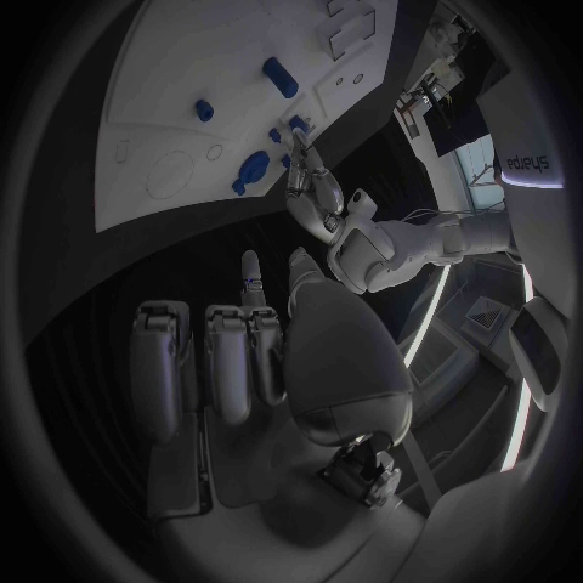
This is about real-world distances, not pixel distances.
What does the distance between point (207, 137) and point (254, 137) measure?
83 millimetres

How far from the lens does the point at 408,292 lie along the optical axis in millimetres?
1328

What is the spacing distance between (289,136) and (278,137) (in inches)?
2.26

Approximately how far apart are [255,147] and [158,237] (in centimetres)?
20.5

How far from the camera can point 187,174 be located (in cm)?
16.9

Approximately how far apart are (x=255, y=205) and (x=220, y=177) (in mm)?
243

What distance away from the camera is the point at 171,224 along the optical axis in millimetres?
228

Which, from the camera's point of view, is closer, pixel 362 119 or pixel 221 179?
pixel 221 179

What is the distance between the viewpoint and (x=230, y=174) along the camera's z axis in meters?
0.240

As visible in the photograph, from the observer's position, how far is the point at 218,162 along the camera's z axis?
195 millimetres

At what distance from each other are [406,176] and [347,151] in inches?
43.65

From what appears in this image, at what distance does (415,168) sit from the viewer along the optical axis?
115.9 centimetres

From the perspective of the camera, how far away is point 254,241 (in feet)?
2.722

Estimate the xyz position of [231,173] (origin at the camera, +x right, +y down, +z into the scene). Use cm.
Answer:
(-9.7, -16.2, 24.1)

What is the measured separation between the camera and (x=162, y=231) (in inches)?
8.61

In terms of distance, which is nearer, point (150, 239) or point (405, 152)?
point (150, 239)

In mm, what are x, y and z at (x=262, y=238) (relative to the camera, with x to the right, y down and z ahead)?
(-133, -224, 840)

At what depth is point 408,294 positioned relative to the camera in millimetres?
1333

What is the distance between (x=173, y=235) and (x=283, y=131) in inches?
9.90

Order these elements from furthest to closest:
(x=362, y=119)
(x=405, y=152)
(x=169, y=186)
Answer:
(x=405, y=152)
(x=362, y=119)
(x=169, y=186)

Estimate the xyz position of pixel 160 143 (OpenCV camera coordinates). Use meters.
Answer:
(-0.125, -0.116, 0.105)

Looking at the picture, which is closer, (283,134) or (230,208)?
(283,134)

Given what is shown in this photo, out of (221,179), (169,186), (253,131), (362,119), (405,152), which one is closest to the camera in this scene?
(169,186)
